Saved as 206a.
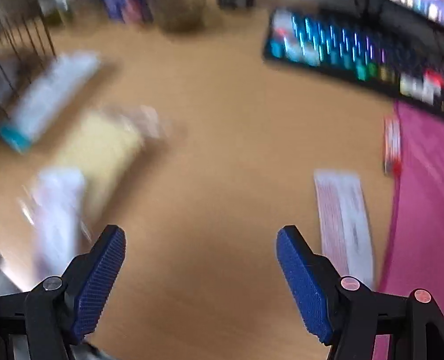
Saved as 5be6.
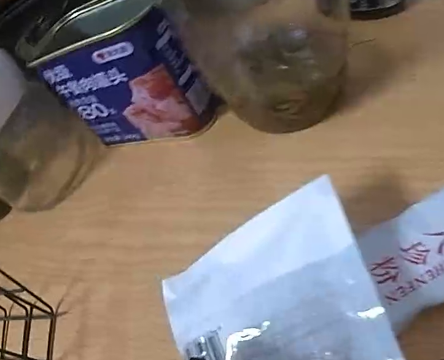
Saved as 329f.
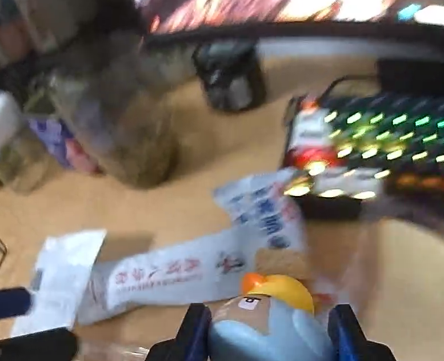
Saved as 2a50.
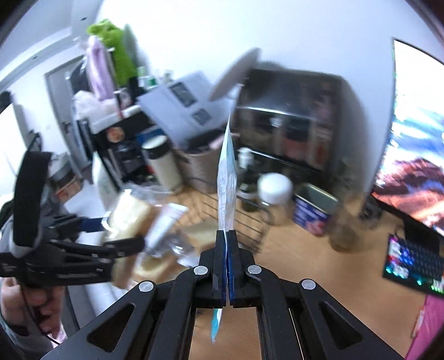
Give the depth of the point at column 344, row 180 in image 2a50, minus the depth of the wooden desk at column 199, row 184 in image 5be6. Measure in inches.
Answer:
6.8 inches
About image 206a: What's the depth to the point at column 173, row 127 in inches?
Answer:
10.9 inches
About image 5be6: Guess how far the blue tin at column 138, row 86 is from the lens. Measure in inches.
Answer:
7.8 inches
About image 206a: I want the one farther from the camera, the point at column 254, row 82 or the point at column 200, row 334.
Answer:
The point at column 254, row 82
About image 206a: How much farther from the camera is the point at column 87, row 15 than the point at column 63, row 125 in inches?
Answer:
2.5 inches
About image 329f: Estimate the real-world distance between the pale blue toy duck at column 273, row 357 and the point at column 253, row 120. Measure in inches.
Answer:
10.7 inches
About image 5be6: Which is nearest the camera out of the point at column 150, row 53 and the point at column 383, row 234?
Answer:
The point at column 383, row 234
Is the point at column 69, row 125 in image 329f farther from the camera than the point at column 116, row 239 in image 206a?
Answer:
Yes
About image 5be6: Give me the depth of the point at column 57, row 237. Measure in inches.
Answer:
9.2 inches
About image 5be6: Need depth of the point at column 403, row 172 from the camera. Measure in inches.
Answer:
6.4 inches
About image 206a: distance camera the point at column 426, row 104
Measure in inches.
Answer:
11.0 inches
